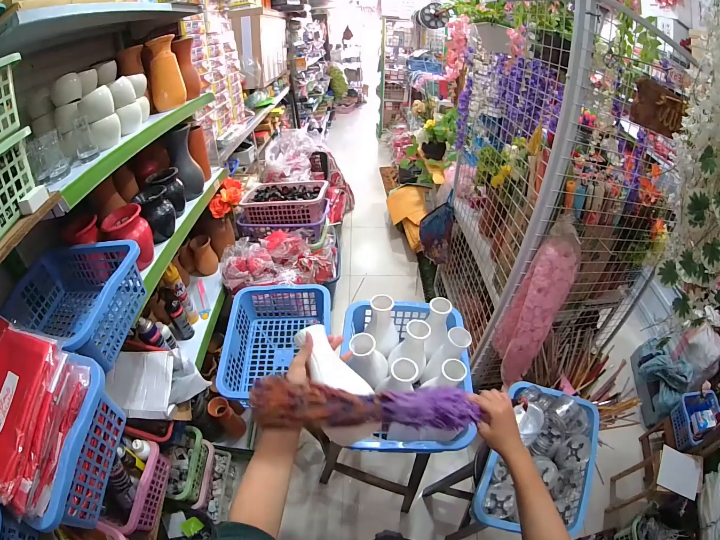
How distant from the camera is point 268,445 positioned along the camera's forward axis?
0.426 m

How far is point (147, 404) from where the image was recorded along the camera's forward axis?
653mm

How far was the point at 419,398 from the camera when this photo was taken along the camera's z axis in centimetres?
45.9

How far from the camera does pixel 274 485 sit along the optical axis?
383 millimetres

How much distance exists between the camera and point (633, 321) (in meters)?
1.743

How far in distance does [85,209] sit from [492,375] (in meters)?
1.721

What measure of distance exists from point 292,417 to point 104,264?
64.6 cm

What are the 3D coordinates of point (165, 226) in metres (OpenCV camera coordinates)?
(-0.591, -0.130, 0.866)

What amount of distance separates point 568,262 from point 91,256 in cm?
129.1

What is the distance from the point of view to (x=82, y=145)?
520 mm

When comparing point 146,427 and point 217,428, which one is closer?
point 146,427

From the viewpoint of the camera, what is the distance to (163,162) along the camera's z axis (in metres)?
0.988

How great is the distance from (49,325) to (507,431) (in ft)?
3.534

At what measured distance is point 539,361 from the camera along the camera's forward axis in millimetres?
1166

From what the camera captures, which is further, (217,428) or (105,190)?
(217,428)

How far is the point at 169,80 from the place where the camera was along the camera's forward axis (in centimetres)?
80.7

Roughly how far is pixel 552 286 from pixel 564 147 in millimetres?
391

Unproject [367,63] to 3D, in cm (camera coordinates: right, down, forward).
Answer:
(21.1, -417.4, 565.9)

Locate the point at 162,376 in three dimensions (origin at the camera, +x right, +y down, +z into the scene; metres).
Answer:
(-0.513, 0.286, 0.714)

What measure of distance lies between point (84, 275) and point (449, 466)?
65.77 inches

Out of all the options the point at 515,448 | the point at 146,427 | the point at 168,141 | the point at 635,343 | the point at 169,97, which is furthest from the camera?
the point at 635,343

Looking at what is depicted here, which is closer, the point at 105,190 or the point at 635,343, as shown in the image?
the point at 105,190

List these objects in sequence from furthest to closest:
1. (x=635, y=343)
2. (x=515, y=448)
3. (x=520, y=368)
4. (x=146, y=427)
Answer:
1. (x=635, y=343)
2. (x=520, y=368)
3. (x=146, y=427)
4. (x=515, y=448)
